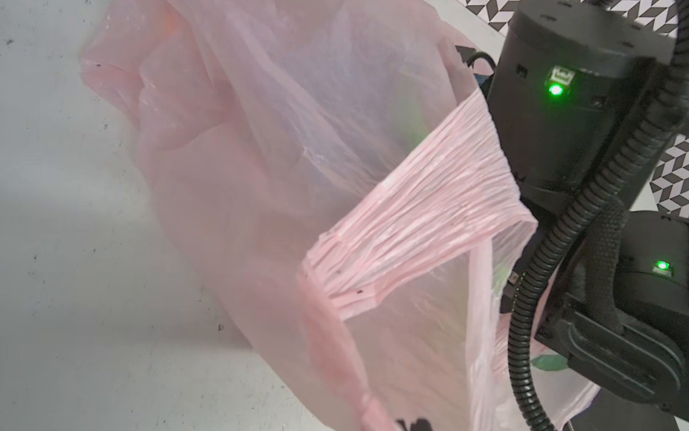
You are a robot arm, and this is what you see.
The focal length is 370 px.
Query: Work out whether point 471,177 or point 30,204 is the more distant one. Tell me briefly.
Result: Point 30,204, I'd say.
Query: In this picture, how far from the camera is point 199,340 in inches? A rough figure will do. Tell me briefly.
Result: 9 inches, roughly.
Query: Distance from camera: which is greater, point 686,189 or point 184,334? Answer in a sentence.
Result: The more distant is point 686,189.
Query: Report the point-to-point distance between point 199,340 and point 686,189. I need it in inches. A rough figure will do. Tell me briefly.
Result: Straight line: 35 inches.
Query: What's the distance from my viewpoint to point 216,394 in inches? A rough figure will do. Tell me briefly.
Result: Depth: 8 inches.
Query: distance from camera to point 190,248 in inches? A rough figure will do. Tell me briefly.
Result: 9 inches from the camera.
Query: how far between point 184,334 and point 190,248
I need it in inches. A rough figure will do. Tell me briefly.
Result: roughly 2 inches
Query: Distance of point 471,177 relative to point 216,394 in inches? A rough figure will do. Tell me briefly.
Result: 7 inches
